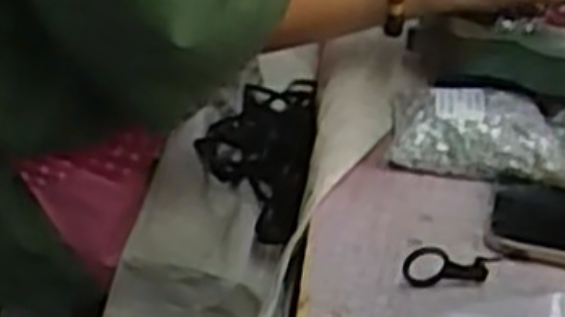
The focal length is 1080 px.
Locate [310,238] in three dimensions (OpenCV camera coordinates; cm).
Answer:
(1.6, 4.6, 62.6)

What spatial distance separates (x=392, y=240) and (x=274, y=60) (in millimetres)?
440

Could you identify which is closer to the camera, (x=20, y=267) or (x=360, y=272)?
(x=360, y=272)

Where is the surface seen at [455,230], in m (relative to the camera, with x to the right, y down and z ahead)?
(0.100, 0.042, 0.635)

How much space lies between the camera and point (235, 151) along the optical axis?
37.37 inches

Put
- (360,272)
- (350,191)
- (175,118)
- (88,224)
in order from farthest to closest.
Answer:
(88,224) > (175,118) > (350,191) > (360,272)

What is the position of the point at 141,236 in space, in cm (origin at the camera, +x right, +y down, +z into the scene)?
(-11.5, 6.4, 87.5)

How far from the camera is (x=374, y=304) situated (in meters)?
0.57

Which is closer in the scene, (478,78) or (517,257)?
(517,257)

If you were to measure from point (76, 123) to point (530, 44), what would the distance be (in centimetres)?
33.3

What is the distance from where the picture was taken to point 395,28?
2.500 ft

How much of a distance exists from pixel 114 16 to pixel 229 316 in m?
0.30

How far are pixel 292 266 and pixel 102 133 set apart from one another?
236 mm

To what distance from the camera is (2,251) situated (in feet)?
2.99

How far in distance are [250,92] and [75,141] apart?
0.25 meters

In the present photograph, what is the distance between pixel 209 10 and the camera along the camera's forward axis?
2.290ft

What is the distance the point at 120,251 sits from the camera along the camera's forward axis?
2.877 ft

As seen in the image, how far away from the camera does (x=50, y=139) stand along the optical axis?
2.714 ft

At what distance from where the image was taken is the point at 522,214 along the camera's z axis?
0.69 m

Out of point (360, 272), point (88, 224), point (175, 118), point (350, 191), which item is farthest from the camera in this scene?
point (88, 224)

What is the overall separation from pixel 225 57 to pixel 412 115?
13.2cm

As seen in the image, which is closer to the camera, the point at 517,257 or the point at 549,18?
the point at 517,257

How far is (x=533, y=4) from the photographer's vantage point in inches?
28.87
